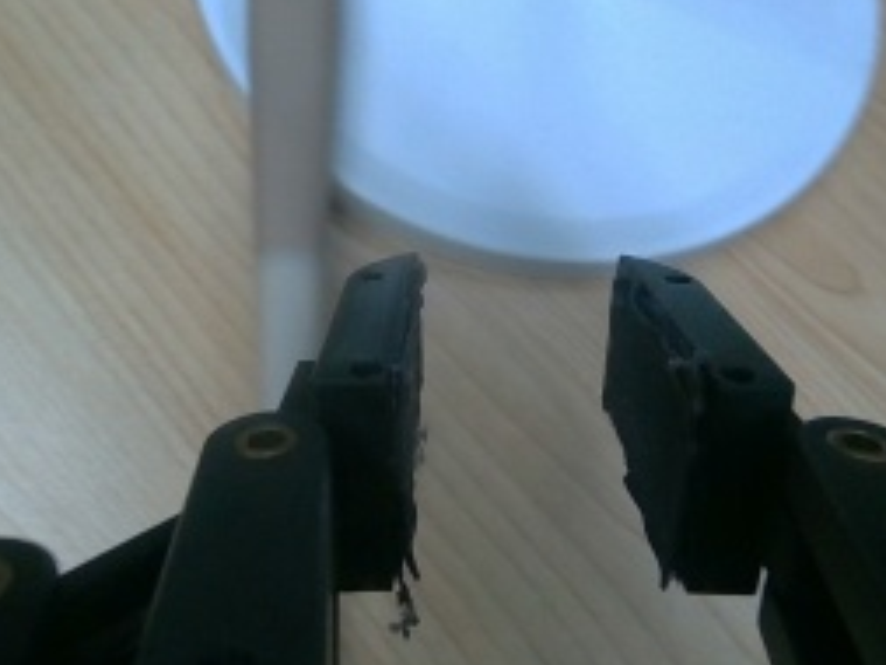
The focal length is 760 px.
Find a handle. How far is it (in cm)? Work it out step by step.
Location: (288, 131)
Opposite edges: (253, 136), (334, 136)
Size in pixels = 334 − 253 = 81 px
Physical size ≈ 1.9 cm
Depth = focal length × physical size / size in pixels = 760 × 1.9 / 81 = 17.8 cm
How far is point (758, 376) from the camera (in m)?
0.07
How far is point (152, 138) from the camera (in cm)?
20.6
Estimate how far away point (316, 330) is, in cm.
17.5
